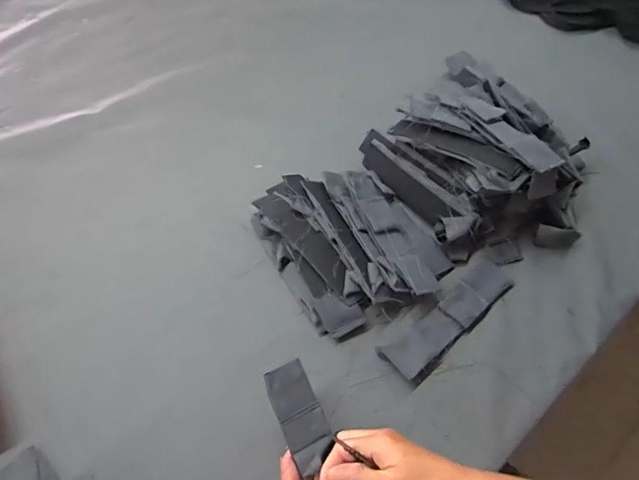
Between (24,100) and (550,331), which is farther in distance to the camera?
(24,100)

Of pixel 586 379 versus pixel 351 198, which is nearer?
pixel 351 198

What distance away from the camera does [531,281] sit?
2.001 ft

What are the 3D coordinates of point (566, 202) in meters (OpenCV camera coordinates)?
(0.324, -0.049, 0.606)

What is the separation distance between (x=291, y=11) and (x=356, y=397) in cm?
77.4

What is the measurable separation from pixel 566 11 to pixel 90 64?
2.912ft

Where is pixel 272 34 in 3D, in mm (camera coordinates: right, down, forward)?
(-98, -424, 954)

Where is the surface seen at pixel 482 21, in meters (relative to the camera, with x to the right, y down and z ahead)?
(0.318, -0.428, 0.905)

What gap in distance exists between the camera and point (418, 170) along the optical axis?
0.646m

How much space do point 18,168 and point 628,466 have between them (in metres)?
1.588

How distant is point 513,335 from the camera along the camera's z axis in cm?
58.0

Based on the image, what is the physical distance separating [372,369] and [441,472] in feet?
0.625

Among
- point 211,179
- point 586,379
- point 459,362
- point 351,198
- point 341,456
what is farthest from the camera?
point 586,379

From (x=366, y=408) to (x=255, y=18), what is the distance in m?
0.789

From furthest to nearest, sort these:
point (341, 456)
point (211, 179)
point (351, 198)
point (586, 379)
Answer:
point (586, 379) > point (211, 179) > point (351, 198) > point (341, 456)

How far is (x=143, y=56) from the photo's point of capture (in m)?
0.884

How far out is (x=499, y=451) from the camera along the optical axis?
20.50 inches

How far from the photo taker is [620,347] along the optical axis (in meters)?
1.355

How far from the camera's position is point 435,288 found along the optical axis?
0.568m

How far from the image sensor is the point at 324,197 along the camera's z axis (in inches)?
24.78

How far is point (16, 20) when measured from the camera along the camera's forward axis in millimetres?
896

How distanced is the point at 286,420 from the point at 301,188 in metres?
0.309

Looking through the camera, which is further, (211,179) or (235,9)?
(235,9)
